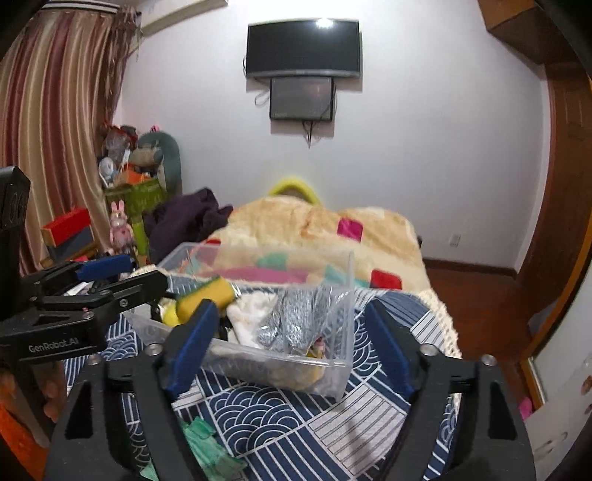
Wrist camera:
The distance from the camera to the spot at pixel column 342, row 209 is 5.2 feet.
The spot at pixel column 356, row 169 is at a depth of 4.7 feet.
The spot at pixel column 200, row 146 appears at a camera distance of 5.0 feet.
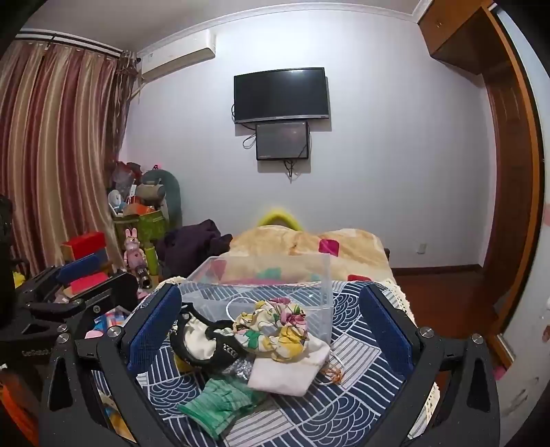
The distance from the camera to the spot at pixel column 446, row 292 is 4.2 feet.
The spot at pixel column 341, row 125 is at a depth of 4.7 feet.
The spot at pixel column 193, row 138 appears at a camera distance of 5.6 feet.
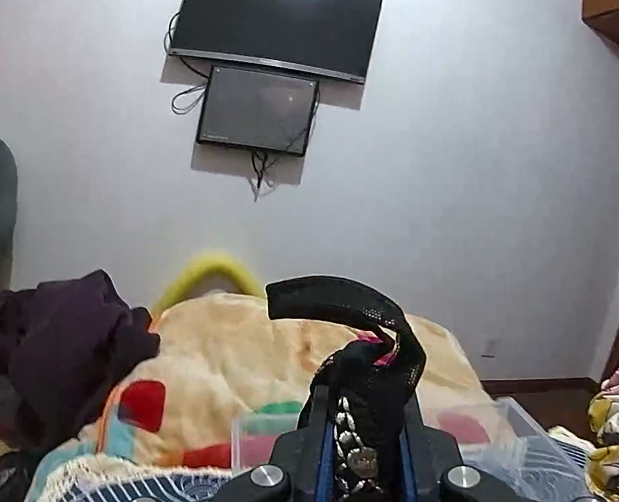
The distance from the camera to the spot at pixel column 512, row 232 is 5.7 feet.
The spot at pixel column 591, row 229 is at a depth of 5.9 feet.
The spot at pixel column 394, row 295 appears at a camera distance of 5.6 feet.
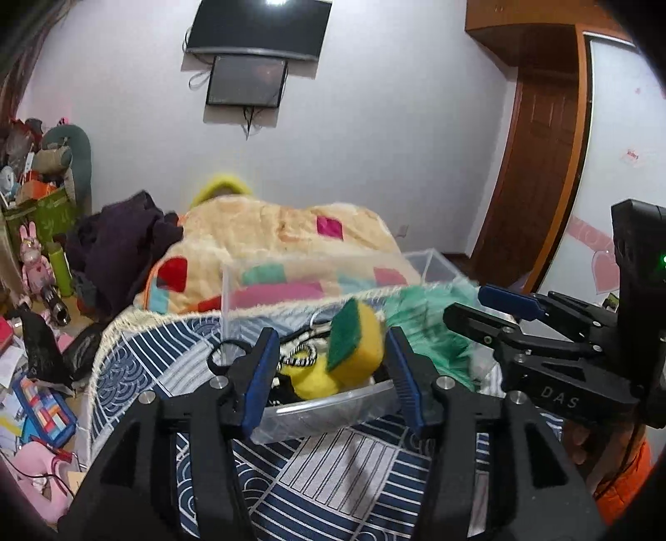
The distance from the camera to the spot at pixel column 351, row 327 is 0.6 feet.
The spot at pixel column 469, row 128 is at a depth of 5.4 feet.
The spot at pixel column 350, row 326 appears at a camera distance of 0.6 feet.
